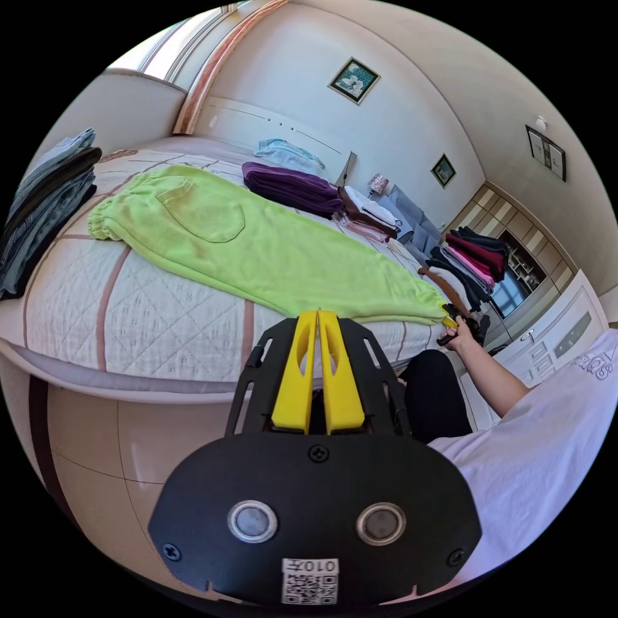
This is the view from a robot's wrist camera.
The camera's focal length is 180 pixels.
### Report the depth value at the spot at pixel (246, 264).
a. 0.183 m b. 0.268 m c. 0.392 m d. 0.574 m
b

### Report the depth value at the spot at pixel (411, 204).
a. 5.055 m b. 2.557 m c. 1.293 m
b

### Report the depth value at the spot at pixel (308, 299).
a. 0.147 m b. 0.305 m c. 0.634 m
b

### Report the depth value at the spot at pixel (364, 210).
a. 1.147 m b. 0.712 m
b

